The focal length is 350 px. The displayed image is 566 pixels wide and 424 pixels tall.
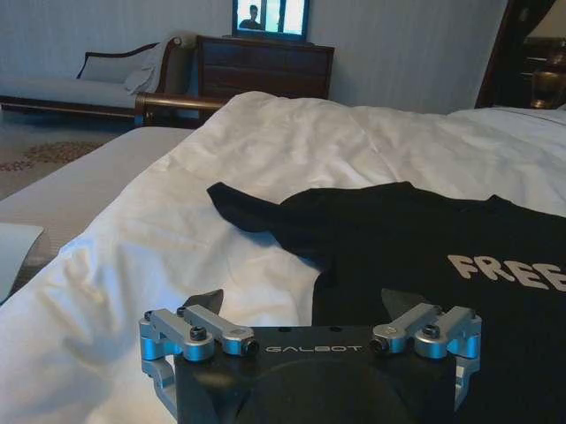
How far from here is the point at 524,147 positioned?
1033 mm

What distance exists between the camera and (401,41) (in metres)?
3.338

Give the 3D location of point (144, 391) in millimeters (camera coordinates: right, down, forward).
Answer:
(-106, 132, 260)

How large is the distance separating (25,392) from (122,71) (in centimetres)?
374.1

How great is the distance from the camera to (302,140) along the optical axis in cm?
92.3

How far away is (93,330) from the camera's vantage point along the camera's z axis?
27.8cm

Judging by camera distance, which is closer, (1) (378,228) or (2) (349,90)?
(1) (378,228)

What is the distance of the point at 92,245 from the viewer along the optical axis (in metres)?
0.360

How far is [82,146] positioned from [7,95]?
2.754 ft

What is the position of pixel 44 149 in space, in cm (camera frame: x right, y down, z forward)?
(-181.6, -50.8, 260.5)

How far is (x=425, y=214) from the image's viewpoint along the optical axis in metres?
0.548

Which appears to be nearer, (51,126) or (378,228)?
(378,228)

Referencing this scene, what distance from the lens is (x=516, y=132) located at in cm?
126.7

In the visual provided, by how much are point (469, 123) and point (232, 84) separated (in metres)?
2.200

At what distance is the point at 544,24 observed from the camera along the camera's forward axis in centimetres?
215.3

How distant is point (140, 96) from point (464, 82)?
3.183 meters

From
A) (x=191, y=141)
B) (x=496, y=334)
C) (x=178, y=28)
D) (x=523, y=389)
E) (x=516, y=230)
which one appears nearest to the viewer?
(x=523, y=389)

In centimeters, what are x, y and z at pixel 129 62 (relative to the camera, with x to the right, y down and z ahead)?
(-148.8, -148.1, 330.4)

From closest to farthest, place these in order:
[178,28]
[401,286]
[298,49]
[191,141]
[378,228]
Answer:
1. [401,286]
2. [378,228]
3. [191,141]
4. [298,49]
5. [178,28]

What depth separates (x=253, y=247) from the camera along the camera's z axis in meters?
0.433

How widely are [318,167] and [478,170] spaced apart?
1.293ft

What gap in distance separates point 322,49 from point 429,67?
1224mm

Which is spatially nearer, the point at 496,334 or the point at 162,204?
the point at 496,334
